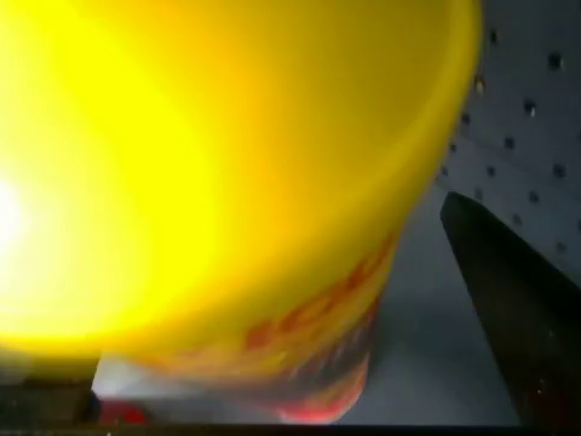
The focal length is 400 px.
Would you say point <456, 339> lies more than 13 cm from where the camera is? yes
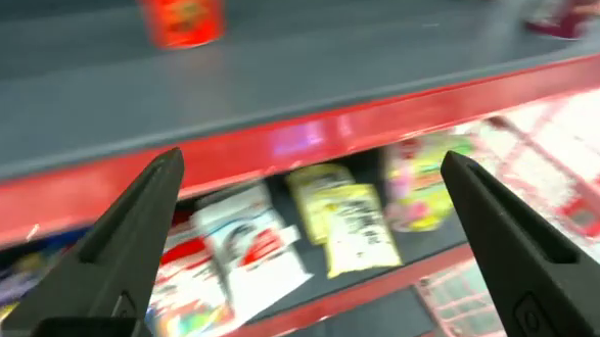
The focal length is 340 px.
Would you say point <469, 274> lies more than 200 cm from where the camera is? no
